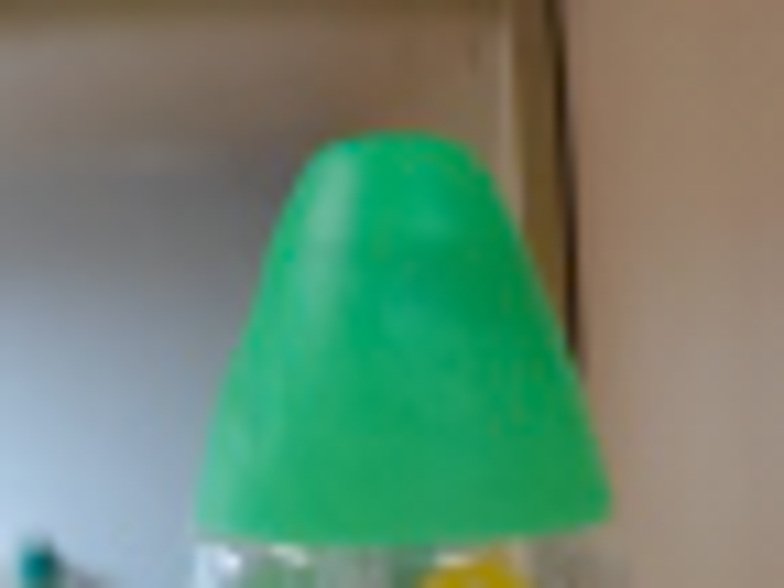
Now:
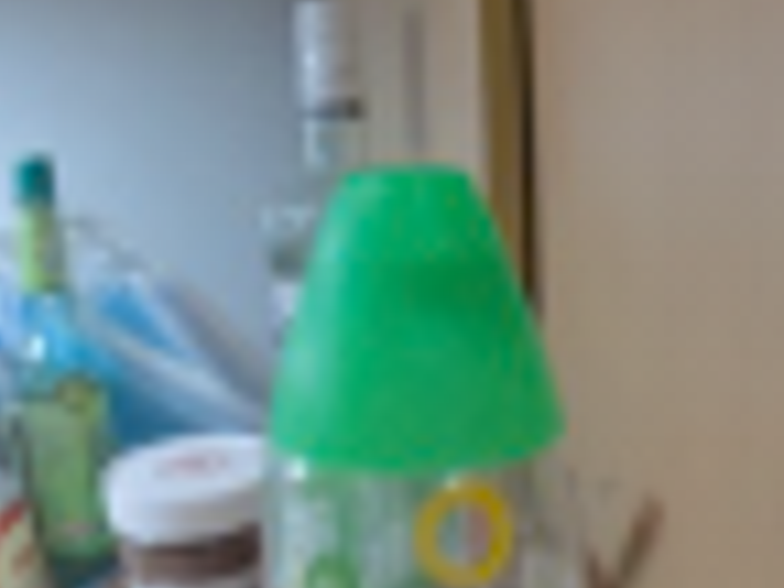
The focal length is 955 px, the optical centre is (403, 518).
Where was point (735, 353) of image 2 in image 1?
out of view
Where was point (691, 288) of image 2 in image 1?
out of view
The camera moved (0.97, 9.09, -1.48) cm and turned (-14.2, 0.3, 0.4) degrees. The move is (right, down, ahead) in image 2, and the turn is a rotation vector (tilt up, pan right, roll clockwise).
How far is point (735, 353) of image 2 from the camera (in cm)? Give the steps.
Match in image 1: out of view, so can't triangulate
Depth ~ 27.4 cm
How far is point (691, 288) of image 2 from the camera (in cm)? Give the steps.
Match in image 1: out of view, so can't triangulate
Depth ~ 28.8 cm
